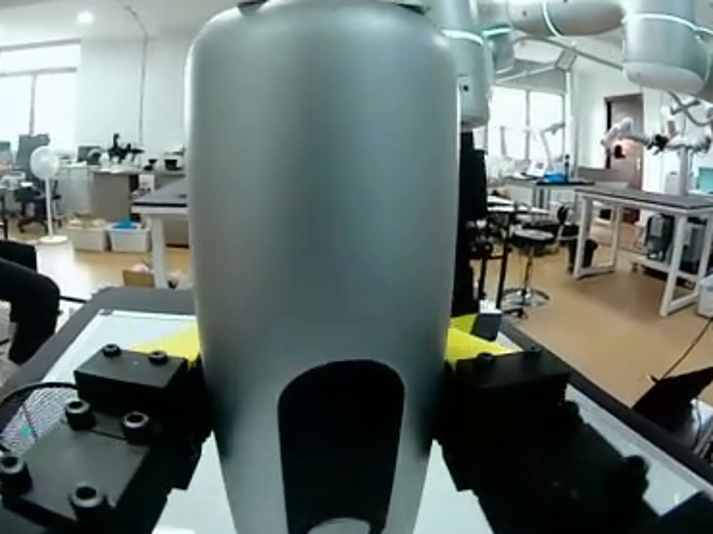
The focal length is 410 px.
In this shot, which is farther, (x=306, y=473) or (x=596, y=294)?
(x=596, y=294)

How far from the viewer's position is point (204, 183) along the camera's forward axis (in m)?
0.071

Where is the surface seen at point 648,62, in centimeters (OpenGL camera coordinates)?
(40.0, 24.1, -38.7)

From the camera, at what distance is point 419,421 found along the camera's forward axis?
8.8cm

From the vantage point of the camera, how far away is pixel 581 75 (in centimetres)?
477.7

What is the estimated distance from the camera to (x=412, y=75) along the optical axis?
65 mm

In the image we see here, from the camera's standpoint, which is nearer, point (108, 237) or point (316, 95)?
point (316, 95)

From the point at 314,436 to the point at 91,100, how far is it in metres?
5.762

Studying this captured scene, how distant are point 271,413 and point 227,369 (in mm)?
13

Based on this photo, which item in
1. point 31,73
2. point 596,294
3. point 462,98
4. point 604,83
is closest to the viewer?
point 462,98

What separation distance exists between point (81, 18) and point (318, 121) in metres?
5.114

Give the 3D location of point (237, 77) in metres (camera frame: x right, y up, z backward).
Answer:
(-0.020, 0.032, -0.062)

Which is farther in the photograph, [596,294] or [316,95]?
[596,294]

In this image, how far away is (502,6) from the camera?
59.5 centimetres

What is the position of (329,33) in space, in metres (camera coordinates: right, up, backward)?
(-0.004, 0.038, -0.059)

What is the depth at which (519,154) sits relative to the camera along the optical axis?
5.073 meters

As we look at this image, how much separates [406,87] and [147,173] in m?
4.279

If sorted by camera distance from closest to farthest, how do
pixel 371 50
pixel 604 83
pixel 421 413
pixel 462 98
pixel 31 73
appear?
1. pixel 371 50
2. pixel 421 413
3. pixel 462 98
4. pixel 31 73
5. pixel 604 83

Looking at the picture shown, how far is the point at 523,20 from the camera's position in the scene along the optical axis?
57.3cm

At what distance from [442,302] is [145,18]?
5.035 meters

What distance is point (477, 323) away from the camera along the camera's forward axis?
0.364m

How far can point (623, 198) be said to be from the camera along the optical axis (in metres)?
2.532

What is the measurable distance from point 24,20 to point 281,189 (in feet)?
17.376
